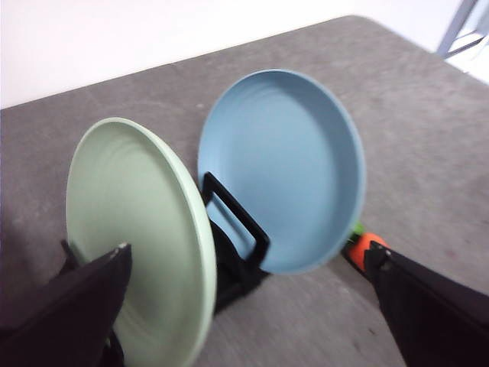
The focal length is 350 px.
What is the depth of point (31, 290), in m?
0.347
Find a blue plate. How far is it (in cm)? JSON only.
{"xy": [283, 169], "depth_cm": 36.1}
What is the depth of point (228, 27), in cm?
69.5
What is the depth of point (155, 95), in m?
0.584
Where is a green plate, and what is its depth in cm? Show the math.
Pixel: (138, 230)
Edge pixels: (89, 129), (198, 353)
Span in the image = sqrt((198 - 89)^2 + (353 - 129)^2) = 249 px
Actual span: about 20.0 cm
Depth = focal length * actual span / span in the image = 350 * 20.0 / 249 = 28.1 cm
